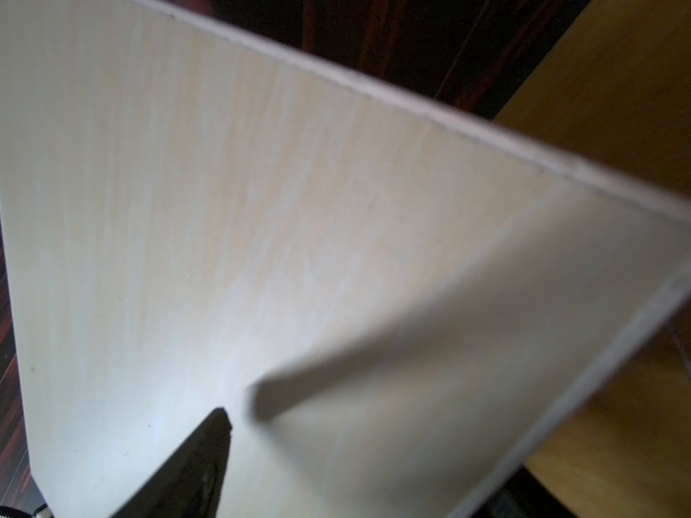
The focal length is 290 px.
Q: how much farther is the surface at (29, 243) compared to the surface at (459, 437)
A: approximately 4 in
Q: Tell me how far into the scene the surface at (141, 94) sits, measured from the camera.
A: approximately 4 in
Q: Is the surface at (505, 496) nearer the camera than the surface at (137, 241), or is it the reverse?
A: the surface at (505, 496)
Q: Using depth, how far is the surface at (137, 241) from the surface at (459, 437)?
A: approximately 5 in
